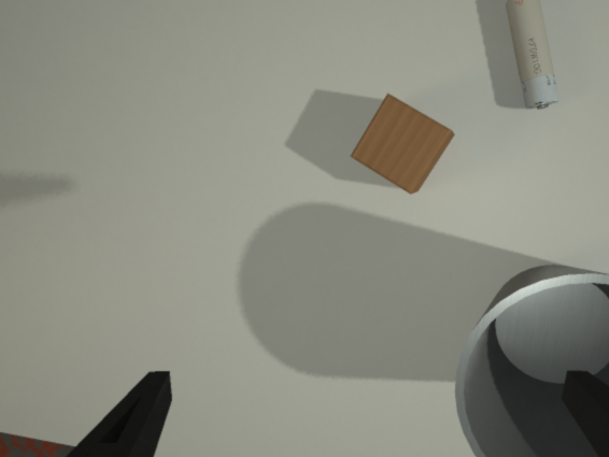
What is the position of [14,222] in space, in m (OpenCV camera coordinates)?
(-0.199, -0.004, 0.353)

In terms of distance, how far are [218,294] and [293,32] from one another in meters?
0.156

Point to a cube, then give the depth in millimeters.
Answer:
(401, 144), 231 millimeters

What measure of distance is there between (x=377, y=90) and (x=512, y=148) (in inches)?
2.89

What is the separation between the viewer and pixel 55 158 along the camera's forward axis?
336 mm

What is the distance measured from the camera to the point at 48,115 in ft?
1.096

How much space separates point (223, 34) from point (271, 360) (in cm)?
19.0

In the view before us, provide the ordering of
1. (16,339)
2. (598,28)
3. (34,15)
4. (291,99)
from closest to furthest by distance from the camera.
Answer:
(598,28)
(291,99)
(34,15)
(16,339)

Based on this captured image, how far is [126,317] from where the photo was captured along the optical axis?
0.332 meters

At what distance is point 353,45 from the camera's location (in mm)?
266

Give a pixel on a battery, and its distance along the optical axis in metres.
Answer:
(532, 51), 0.227 metres

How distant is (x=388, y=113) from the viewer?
231mm

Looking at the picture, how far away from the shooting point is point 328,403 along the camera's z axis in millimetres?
293

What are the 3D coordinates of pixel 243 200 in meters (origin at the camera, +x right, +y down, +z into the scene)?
(-0.035, -0.016, 0.296)

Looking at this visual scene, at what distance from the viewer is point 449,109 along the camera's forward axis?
0.834ft

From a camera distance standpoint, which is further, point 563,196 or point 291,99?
point 291,99

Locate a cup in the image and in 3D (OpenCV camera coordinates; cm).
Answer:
(537, 361), at (11.4, 6.5, 25.0)

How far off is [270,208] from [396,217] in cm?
7.1

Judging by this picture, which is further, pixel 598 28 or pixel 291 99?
pixel 291 99

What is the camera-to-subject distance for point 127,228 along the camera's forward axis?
32.4cm
